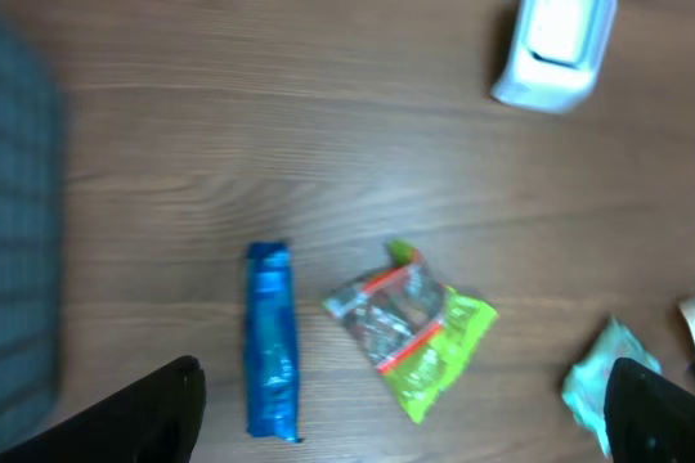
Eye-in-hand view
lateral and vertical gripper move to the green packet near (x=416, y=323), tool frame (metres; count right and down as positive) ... [0.02, 0.19]
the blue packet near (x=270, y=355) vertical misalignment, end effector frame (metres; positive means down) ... 0.20
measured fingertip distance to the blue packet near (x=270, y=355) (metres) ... 0.32
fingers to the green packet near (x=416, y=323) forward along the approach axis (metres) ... 0.25
